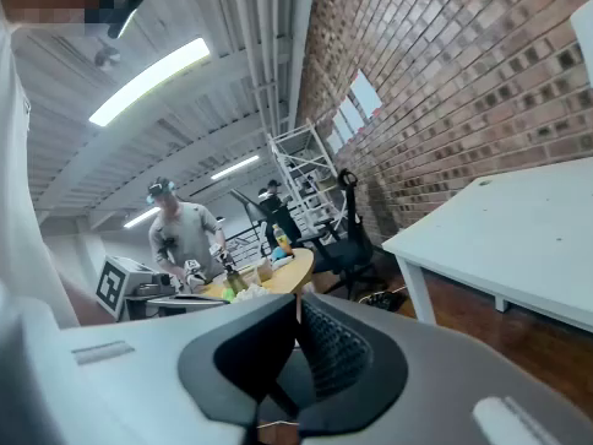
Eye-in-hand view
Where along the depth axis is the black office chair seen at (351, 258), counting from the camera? 1454 millimeters
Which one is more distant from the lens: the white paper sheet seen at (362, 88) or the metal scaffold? The metal scaffold
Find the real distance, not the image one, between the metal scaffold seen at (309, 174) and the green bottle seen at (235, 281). 2241 millimeters
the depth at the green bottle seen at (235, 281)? 736 millimeters
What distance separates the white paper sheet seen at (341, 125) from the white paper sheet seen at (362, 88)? 581 millimeters
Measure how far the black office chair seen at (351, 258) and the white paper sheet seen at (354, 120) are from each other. 1166 millimeters
